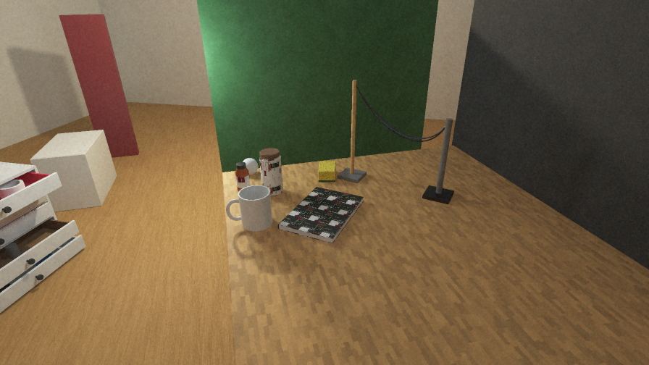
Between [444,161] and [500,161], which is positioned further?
[500,161]

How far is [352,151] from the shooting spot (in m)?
1.251

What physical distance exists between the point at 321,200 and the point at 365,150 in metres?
0.724

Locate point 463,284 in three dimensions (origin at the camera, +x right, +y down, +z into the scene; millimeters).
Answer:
(306, 225, 825)

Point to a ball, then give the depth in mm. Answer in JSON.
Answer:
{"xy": [251, 165], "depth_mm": 1291}

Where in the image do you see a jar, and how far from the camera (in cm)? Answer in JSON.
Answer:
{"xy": [271, 170], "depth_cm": 113.6}

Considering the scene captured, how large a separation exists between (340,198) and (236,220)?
1.038 feet

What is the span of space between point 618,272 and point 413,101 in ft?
3.582

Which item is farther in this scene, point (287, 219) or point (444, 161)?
point (444, 161)

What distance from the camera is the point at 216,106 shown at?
4.973ft

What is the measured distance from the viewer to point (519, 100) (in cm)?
117.5

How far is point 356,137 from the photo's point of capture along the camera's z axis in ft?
5.730

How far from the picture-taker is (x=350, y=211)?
1069mm

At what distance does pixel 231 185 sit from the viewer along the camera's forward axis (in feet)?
4.105

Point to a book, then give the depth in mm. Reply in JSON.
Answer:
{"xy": [321, 214], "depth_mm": 1056}

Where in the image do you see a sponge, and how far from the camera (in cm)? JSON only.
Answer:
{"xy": [327, 171], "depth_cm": 125.0}

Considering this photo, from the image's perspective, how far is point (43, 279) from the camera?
174.5 centimetres

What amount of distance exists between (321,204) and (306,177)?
0.222m

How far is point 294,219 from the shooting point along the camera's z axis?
1034 mm

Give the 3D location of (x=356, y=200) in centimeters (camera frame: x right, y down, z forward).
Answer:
(9.5, 5.4, 112.7)

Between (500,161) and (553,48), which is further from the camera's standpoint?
(500,161)
